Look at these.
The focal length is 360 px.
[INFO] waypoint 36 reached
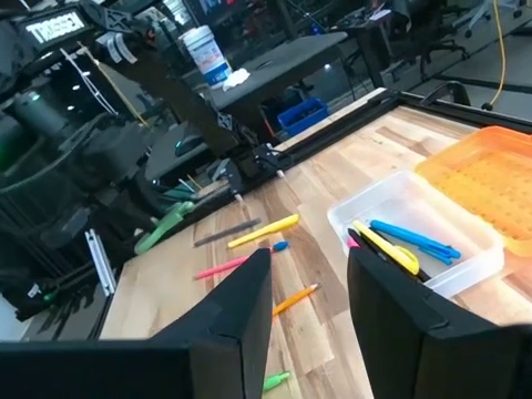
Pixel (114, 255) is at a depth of 806 mm.
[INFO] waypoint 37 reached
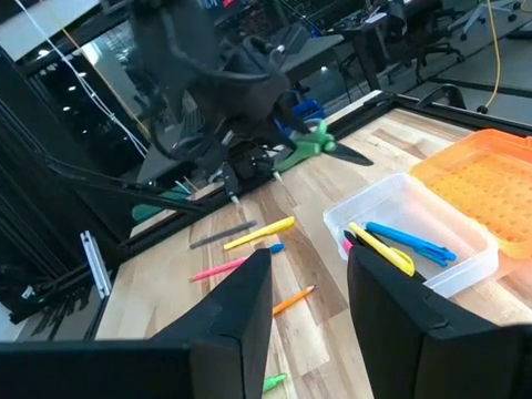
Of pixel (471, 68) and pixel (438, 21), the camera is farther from pixel (438, 21).
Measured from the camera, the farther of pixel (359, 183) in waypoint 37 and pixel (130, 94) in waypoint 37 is pixel (130, 94) in waypoint 37.
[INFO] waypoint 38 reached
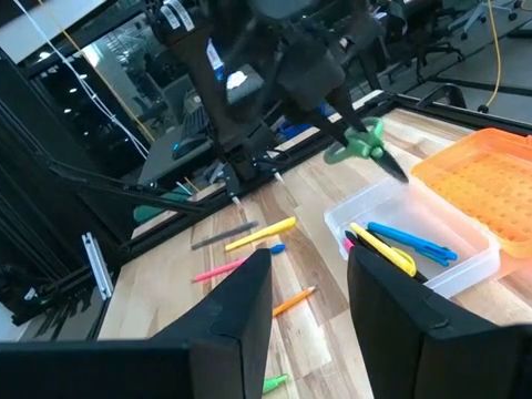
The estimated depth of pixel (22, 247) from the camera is 2625 mm.
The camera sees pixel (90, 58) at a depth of 3223 mm.
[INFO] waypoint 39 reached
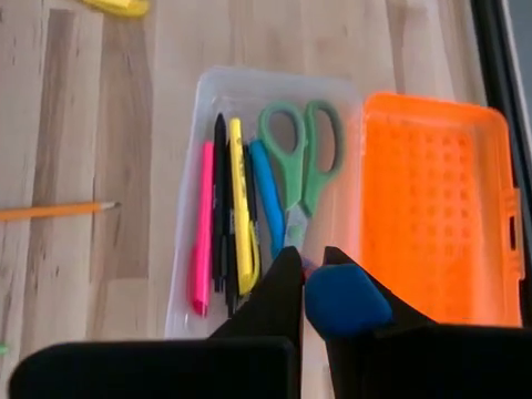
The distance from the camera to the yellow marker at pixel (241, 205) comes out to 277 mm.
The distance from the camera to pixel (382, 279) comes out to 295 mm.
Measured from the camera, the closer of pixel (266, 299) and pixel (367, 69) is pixel (266, 299).
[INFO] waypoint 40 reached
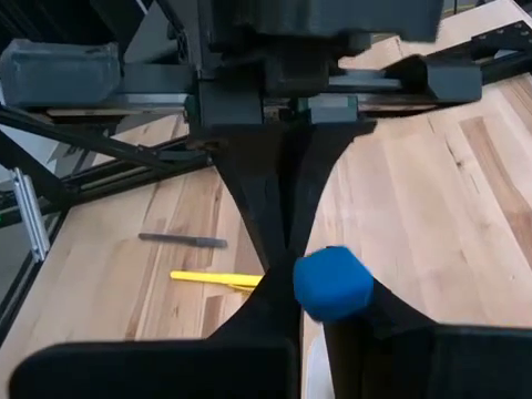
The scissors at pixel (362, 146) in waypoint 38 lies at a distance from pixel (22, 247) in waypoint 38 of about 2950 mm.
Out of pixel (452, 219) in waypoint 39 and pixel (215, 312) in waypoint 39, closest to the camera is pixel (215, 312) in waypoint 39.
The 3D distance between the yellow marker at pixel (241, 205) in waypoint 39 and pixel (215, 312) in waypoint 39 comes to 83 mm.
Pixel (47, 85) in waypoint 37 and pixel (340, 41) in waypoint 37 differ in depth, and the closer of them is pixel (340, 41) in waypoint 37.
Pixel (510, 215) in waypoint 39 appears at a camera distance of 294 mm.
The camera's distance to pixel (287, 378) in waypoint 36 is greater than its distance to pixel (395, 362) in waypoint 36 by 294 mm.
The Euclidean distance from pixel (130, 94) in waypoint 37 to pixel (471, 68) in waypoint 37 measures 3040 mm.
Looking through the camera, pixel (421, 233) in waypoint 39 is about 307 mm away.
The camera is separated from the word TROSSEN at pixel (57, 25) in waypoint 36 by 418 mm.
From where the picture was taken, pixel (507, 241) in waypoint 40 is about 301 mm away.
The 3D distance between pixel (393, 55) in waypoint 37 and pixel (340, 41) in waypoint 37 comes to 2722 mm.
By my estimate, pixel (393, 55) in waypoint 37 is 3431 mm from the camera.
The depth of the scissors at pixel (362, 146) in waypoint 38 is 381 mm.
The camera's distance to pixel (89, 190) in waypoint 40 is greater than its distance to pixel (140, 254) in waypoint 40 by 133 mm.
